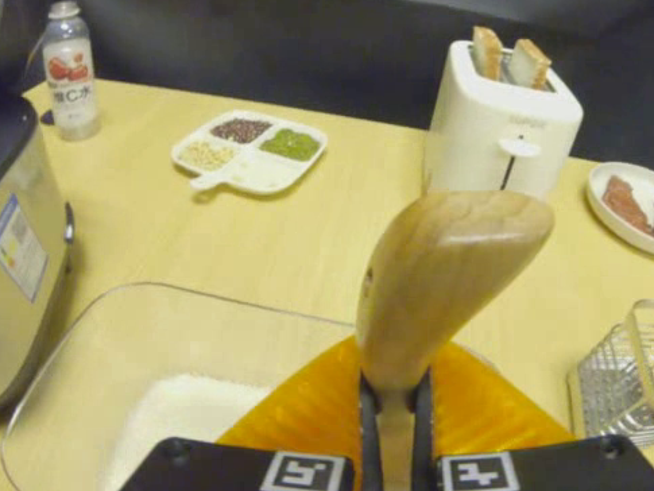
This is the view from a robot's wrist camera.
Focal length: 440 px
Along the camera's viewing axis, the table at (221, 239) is 39.1 cm out.
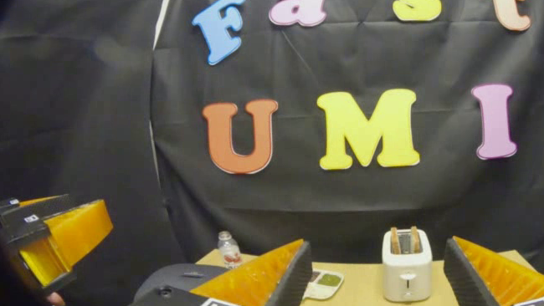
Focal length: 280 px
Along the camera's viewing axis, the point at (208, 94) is 104.3 cm out.
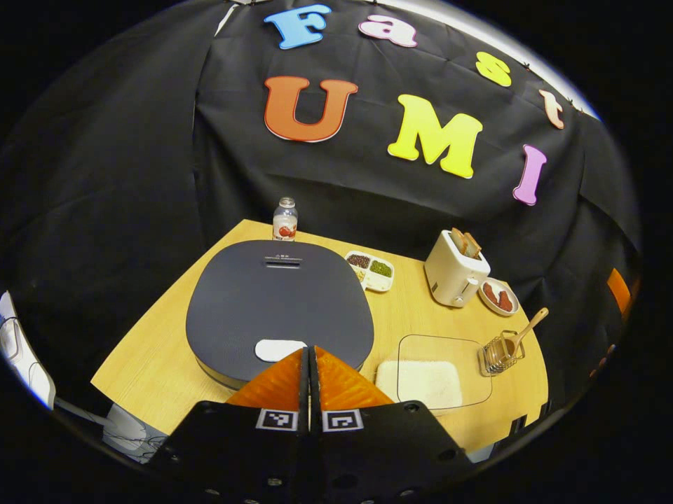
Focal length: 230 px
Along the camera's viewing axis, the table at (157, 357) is 25.4 cm out.
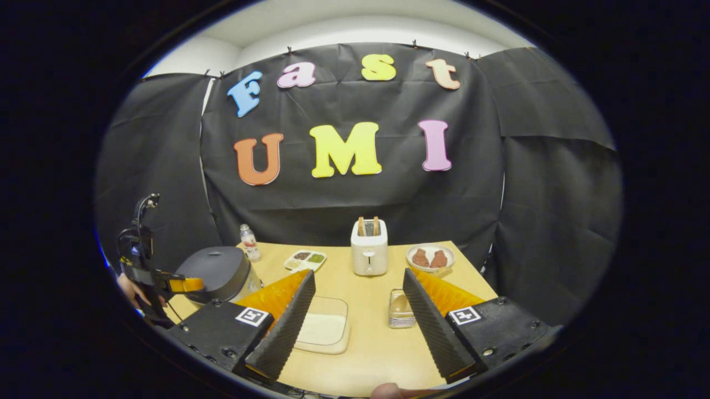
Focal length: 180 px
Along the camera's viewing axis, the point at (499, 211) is 84.2 cm out.
